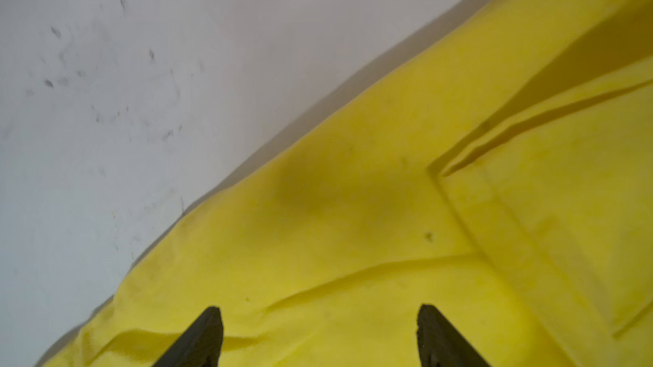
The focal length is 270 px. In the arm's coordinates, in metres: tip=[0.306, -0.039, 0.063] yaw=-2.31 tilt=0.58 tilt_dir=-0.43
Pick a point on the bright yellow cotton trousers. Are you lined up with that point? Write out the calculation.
Bright yellow cotton trousers: at (572, 187)
Where the gripper would land: (334, 278)
Gap right in the picture: about 0.109 m
Gap up in the picture: about 0.047 m
Picture right, in the arm's axes = (cos(yaw), sin(yaw)) = (cos(-2.31), sin(-2.31)) = (-0.674, -0.739)
Picture up, in the arm's axes = (-sin(yaw), cos(yaw)) = (0.739, -0.674)
Move = gap right * picture right + gap up * picture up = 0.109 * (-0.674, -0.739) + 0.047 * (0.739, -0.674) = (-0.039, -0.112) m
Goal = tip + move = (0.306, -0.039) + (-0.039, -0.112) = (0.267, -0.151) m
Distance to move = sqrt((-0.039)^2 + (-0.112)^2) = 0.119 m
Lined up (within 0.02 m)? 0.119 >= 0.02, so no
